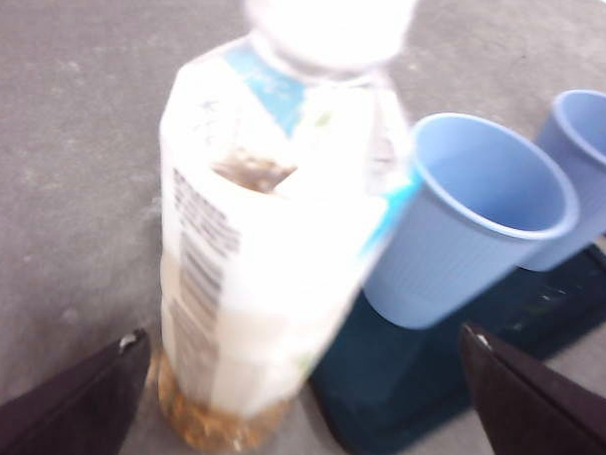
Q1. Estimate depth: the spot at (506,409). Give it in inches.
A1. 3.8 inches.

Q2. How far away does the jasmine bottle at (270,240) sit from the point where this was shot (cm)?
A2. 9.6 centimeters.

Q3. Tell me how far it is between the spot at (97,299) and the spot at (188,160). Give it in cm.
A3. 18.8 centimeters.

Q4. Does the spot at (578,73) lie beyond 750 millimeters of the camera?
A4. No.

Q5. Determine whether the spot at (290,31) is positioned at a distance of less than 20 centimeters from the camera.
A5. Yes.

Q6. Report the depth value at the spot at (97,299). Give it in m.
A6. 0.250 meters.

